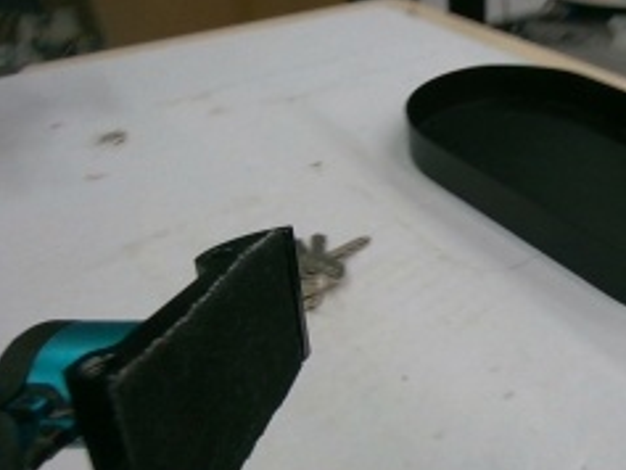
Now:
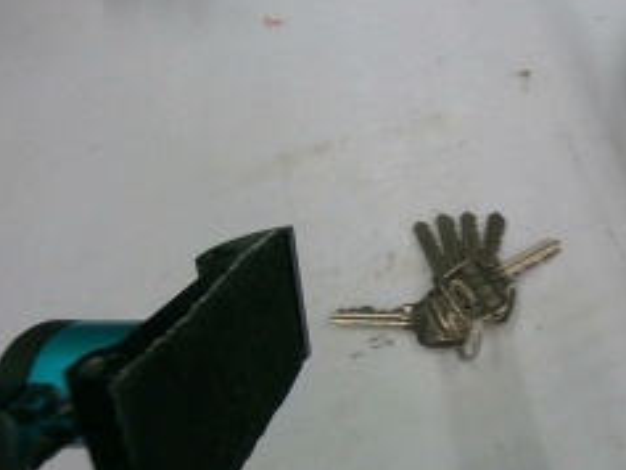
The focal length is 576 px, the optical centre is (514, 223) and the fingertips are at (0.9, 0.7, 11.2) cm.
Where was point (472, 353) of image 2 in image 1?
[319, 308]
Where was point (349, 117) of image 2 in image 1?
[181, 213]
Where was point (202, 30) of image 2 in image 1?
[23, 191]
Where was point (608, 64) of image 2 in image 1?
[375, 147]
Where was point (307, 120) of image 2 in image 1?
[144, 222]
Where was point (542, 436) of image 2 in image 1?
[389, 334]
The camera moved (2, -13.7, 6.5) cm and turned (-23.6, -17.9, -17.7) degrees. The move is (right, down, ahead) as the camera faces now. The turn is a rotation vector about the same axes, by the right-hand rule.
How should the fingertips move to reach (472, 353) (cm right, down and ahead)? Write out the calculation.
Match in image 1: (319, 308)
Lens distortion: small
Corrected for the turn = (319, 308) rotated by (23.6, 17.9, 17.7) degrees = (523, 34)
Parallax in y = 34 - 353 = -319 px
Pixels from centre = 34 - 223 = -189 px
Depth = (focal length * move down - pixels from centre * move ahead) / parallax = (576 * (-13.7) - (-189) * 6.5) / (-319) = (-7891.2 - (-1228.5)) / (-319) = -6662.7 / (-319) = 20.9 cm
Right of the camera = (x - centre x) * depth / focal length = (472 - 514) * 20.9 / 576 = -1.5 cm
Down from the camera = (y - centre y) * depth / focal length = (353 - 223) * 20.9 / 576 = 4.7 cm
Offset = (right, down, depth) - fingertips = (-1.5, 4.7, 20.9) - (0.9, 0.7, 11.2) = (-2.4, 4.0, 9.7) cm
Between the fingers? no
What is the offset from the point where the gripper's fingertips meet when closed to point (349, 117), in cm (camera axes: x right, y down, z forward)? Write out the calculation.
Match in image 1: (181, 213)
Lens distortion: small
Corrected for the turn = (181, 213) rotated by (23.6, 17.9, 17.7) degrees = (419, -100)
Parallax in y = -100 - 117 = -217 px
Pixels from centre = -100 - 223 = -323 px
Depth = (focal length * move down - pixels from centre * move ahead) / parallax = (576 * (-13.7) - (-323) * 6.5) / (-217) = (-7891.2 - (-2099.5)) / (-217) = -5791.7 / (-217) = 26.7 cm
Right of the camera = (x - centre x) * depth / focal length = (349 - 514) * 26.7 / 576 = -7.6 cm
Down from the camera = (y - centre y) * depth / focal length = (117 - 223) * 26.7 / 576 = -4.9 cm
Offset = (right, down, depth) - fingertips = (-7.6, -4.9, 26.7) - (0.9, 0.7, 11.2) = (-8.5, -5.6, 15.5) cm
Between the fingers? no
